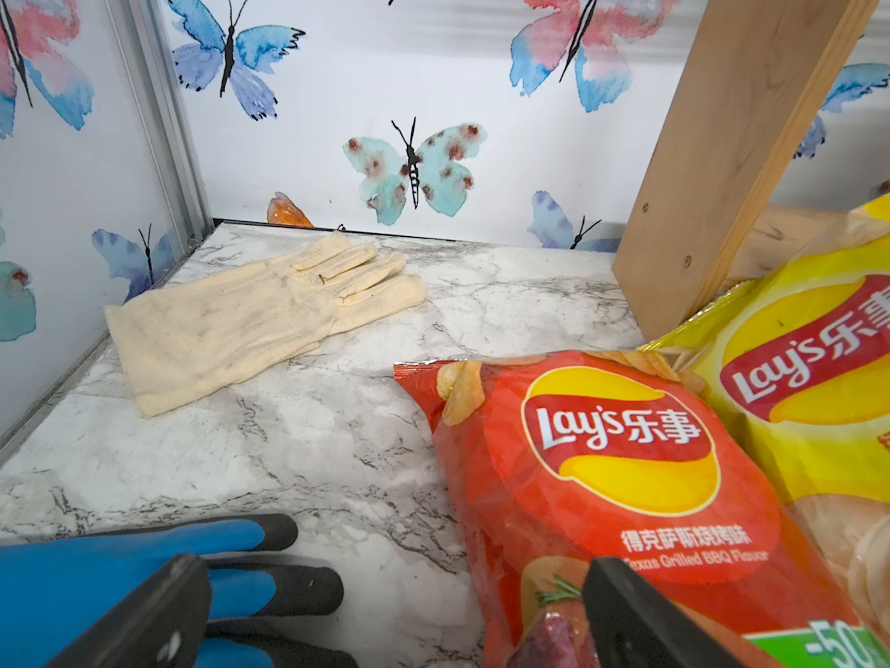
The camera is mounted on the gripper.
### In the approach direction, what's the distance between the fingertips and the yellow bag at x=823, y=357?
Approximately 4.0 inches.

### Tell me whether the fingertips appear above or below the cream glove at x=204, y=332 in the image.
The fingertips appear below the cream glove at x=204, y=332 in the image.

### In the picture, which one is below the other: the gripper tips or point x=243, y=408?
The gripper tips appear below point x=243, y=408 in the picture.

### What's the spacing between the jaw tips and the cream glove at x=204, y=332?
Around 10.5 inches to the cream glove at x=204, y=332.

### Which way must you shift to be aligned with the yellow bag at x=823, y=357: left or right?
That's right.

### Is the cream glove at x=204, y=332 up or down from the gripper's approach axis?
It's down in the gripper's frame.

